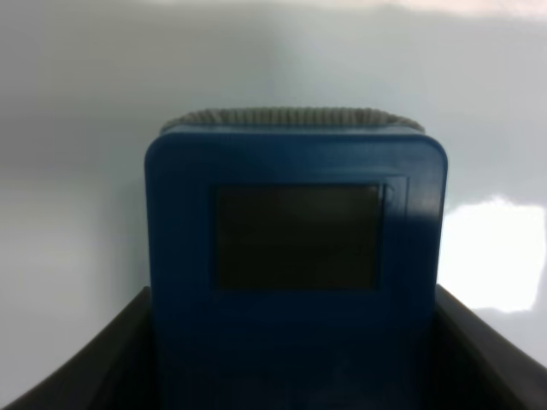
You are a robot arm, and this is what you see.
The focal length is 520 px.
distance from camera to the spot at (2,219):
7.4 inches
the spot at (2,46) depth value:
6.9 inches
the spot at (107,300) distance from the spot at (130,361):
4.0 inches
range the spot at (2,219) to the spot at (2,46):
2.4 inches
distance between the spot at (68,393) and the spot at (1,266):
5.2 inches
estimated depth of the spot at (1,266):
7.5 inches
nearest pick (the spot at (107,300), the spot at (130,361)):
the spot at (130,361)
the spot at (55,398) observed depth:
3.0 inches
